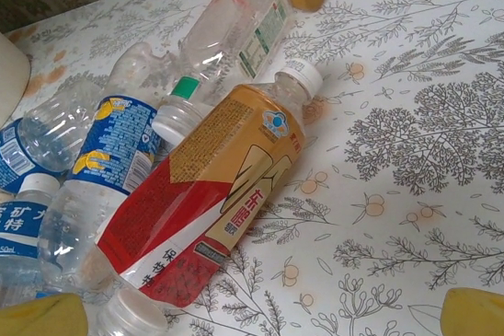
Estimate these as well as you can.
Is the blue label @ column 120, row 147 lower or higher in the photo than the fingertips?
In the photo, the blue label @ column 120, row 147 appears higher than the fingertips.

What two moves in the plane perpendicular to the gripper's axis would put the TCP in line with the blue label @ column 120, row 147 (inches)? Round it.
It's 4 inches to the left and 1 inch down.

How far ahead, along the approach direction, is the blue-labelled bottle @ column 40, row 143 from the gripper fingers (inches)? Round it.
That'd be 9 inches.

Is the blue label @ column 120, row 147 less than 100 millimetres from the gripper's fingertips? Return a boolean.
false

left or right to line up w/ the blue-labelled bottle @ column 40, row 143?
For the blue-labelled bottle @ column 40, row 143, it's left.

